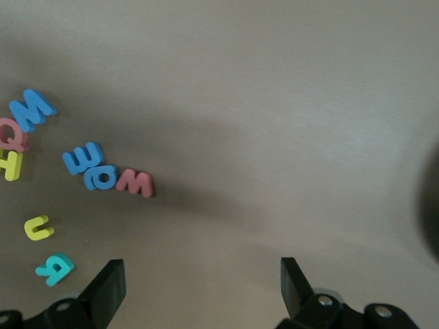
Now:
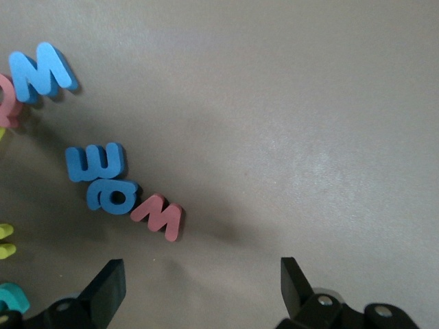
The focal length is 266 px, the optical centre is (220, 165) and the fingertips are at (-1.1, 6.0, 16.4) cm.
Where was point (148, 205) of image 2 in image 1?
[125, 177]
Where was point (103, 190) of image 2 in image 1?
[93, 175]
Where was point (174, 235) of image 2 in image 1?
[149, 193]
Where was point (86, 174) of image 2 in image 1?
[80, 167]
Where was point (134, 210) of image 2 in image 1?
[117, 183]
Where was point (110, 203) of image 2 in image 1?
[101, 182]
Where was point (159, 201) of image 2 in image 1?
[131, 172]
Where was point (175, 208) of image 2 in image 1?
[143, 174]
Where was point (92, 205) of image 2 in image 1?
[89, 187]
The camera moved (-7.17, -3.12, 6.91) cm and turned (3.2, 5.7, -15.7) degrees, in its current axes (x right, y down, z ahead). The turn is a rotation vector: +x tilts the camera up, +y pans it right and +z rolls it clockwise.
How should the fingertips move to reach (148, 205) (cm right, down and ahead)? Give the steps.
In image 1: (125, 177)
Lens distortion: small
Without the rotation = (125, 177) rotated by (-3.2, -5.7, 15.7) degrees = (92, 162)
Parallax in x = 92 - 148 = -56 px
Pixels from centre = 92 - 220 = -128 px
Depth = (focal length * move right - pixels from centre * move ahead) / parallax = (266 * (-7.17) - (-128) * 6.91) / (-56) = (-1907.22 - (-884.48)) / (-56) = -1022.74 / (-56) = 18.3 cm
Right of the camera = (x - centre x) * depth / focal length = (148 - 220) * 18.3 / 266 = -5.0 cm
Down from the camera = (y - centre y) * depth / focal length = (205 - 165) * 18.3 / 266 = 2.8 cm
From the fingertips = (right, down, depth) - fingertips = (-5.0, 2.8, 18.3) - (-1.1, 6.0, 16.4) = (-3.9, -3.2, 1.9) cm
Between the fingers? no
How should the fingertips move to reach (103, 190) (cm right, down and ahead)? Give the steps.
In image 1: (93, 175)
Lens distortion: small
Without the rotation = (93, 175) rotated by (-3.2, -5.7, 15.7) degrees = (59, 150)
Parallax in x = 59 - 103 = -44 px
Pixels from centre = 59 - 220 = -161 px
Depth = (focal length * move right - pixels from centre * move ahead) / parallax = (266 * (-7.17) - (-161) * 6.91) / (-44) = (-1907.22 - (-1112.51)) / (-44) = -794.71 / (-44) = 18.1 cm
Right of the camera = (x - centre x) * depth / focal length = (103 - 220) * 18.1 / 266 = -8.0 cm
Down from the camera = (y - centre y) * depth / focal length = (190 - 165) * 18.1 / 266 = 1.7 cm
From the fingertips = (right, down, depth) - fingertips = (-8.0, 1.7, 18.1) - (-1.1, 6.0, 16.4) = (-6.9, -4.3, 1.7) cm
Between the fingers? no
